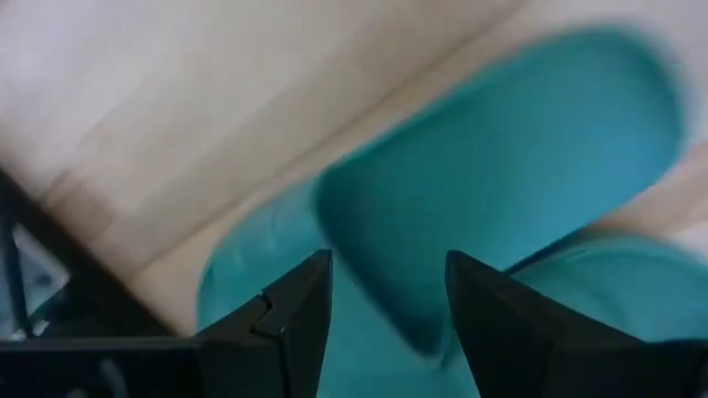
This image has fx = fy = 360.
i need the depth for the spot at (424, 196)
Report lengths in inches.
6.5 inches
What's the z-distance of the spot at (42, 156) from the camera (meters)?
0.193 meters
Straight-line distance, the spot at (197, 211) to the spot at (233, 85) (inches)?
2.9 inches
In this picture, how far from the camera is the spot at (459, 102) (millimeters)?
150 millimeters
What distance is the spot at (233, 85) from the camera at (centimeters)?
17.3 centimeters
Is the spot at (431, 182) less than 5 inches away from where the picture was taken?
no
